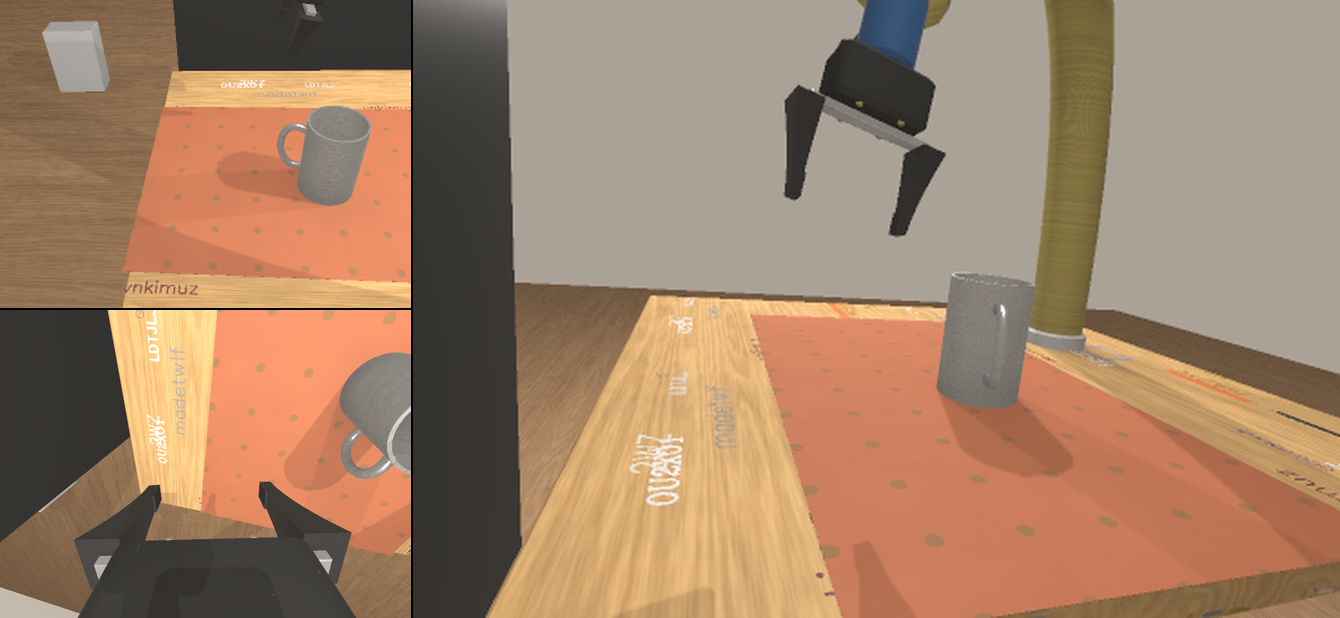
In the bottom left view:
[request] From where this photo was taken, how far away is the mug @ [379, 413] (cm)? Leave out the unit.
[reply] 16.1
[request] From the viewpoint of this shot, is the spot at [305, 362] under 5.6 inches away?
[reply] no
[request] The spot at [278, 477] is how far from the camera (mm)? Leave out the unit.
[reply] 321
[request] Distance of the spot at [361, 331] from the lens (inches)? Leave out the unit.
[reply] 8.1
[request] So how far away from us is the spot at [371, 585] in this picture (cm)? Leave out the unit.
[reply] 147.7
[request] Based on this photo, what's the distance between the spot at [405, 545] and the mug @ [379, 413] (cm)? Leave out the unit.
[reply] 32.1
